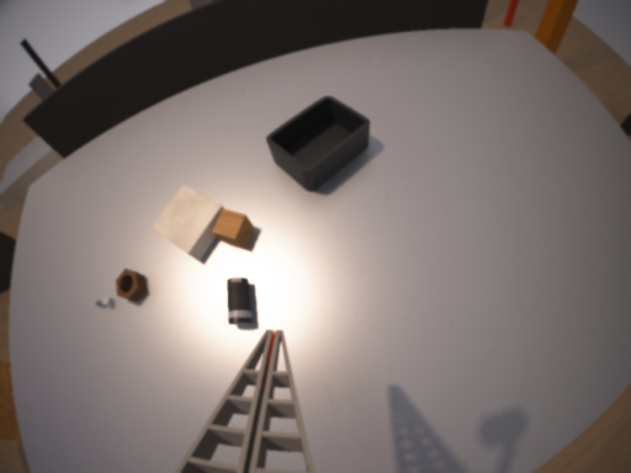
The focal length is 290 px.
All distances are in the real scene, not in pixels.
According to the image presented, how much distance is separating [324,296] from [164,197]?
276 mm

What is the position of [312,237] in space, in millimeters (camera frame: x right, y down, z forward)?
(-4, 1, 334)

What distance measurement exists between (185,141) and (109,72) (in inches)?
15.81

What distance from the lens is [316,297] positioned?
307 mm

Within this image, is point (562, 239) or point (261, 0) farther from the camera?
point (261, 0)

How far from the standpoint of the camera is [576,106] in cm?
38.4

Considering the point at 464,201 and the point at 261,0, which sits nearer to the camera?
the point at 464,201

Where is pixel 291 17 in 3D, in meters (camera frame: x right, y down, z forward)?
(-0.059, -0.540, 0.567)

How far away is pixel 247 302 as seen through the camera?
0.962 feet

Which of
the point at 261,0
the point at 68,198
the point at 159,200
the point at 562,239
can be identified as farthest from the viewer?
the point at 261,0

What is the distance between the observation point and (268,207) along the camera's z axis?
1.170ft

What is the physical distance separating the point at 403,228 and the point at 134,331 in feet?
1.20

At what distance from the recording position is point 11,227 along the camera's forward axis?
1.41m

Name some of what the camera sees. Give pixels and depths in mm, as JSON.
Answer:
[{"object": "nut", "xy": [126, 282], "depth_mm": 329}, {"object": "box", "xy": [190, 222], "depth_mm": 328}, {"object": "bolt", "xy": [105, 303], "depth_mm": 316}, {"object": "tray", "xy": [317, 139], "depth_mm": 387}, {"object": "cube", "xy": [233, 228], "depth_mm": 315}, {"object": "battery", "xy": [238, 301], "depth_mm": 288}]

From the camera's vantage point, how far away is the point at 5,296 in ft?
3.82

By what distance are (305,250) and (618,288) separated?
46.8 cm

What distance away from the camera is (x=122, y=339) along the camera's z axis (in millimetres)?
307

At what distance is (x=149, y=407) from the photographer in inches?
10.65
